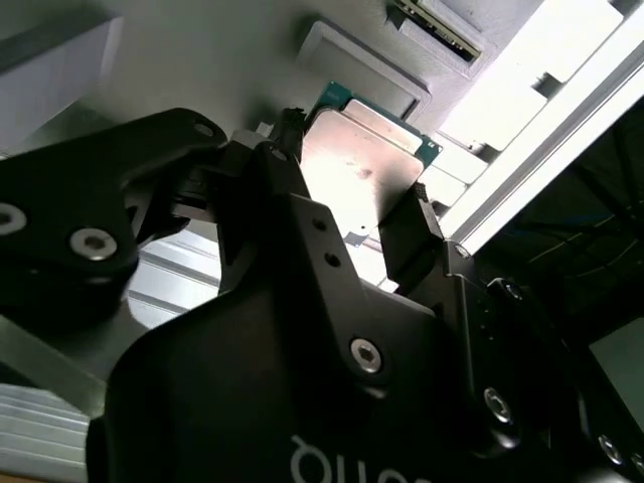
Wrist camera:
Please tell me the depth of the spot at (426,43) as seen from the camera. (Unit: cm) Round it. Number only. 14
I'd like the distance from the camera to the spot at (469,102). (Unit: cm) Round it. Number only. 19
Of the spot at (370,61) and the spot at (260,113), which is a longer way from the camera? spot at (260,113)
Identify the one closer to the camera: the spot at (474,44) or the spot at (188,295). spot at (474,44)
What's the straight distance from the spot at (504,56) over to the spot at (188,295)? (Unit: cm) Round it. Number only. 23
The spot at (504,56) — depth? (Unit: cm) Round it. Number only. 18
In three-dimensional space, how far apart are the spot at (469,102) and the spot at (426,43)? (Unit: cm) Round it. Number only. 6
